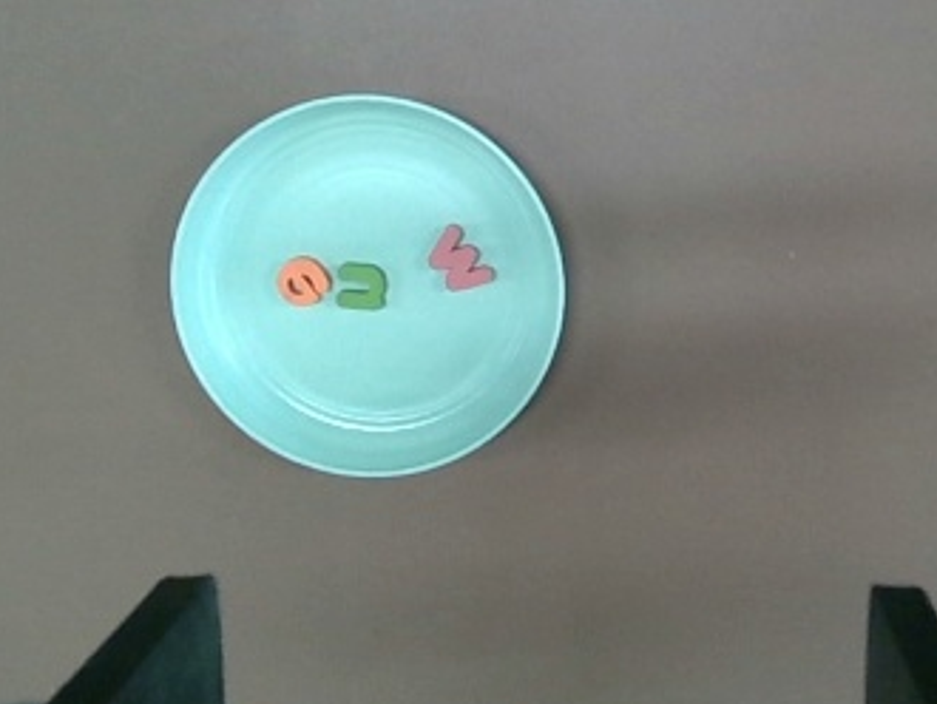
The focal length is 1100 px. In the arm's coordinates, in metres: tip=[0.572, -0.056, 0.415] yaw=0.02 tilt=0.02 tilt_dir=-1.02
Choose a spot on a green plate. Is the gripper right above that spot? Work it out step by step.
Green plate: pixel (220, 342)
Spot straight below the gripper: (589, 215)
Offset right in the picture ≈ -0.192 m
Offset up in the picture ≈ -0.061 m
Picture right, in the arm's axes = (cos(yaw), sin(yaw)) = (cos(0.02), sin(0.02)) = (1.000, 0.020)
Picture up, in the arm's axes = (-sin(yaw), cos(yaw)) = (-0.020, 1.000)
Move = offset right × picture right + offset up × picture up = -0.192 × (1.000, 0.020) + (-0.061) × (-0.020, 1.000) = (-0.191, -0.065) m
Goal = tip + move = (0.572, -0.056) + (-0.191, -0.065) = (0.381, -0.121) m
Distance to move = √((-0.191)² + (-0.065)²) = 0.202 m
Lined up (within 0.02 m)? 0.202 ≥ 0.02, so no
